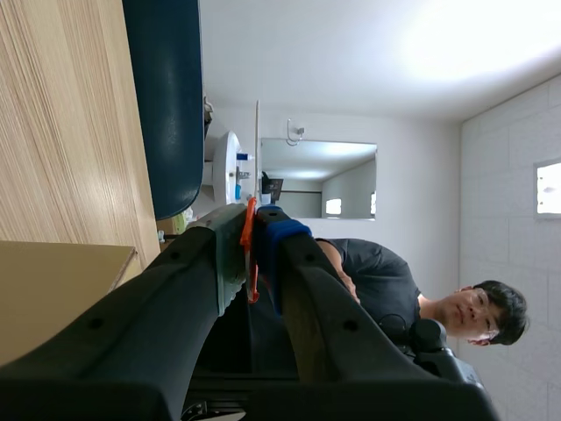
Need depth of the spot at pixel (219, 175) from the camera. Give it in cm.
237.8 cm

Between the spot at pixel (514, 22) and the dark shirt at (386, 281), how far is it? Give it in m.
1.276 m

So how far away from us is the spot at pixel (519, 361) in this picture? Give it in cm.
206.6 cm

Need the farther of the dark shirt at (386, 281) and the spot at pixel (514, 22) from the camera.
The spot at pixel (514, 22)

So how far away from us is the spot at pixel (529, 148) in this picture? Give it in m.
2.069 m

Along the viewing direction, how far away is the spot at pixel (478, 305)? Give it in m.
1.006 m

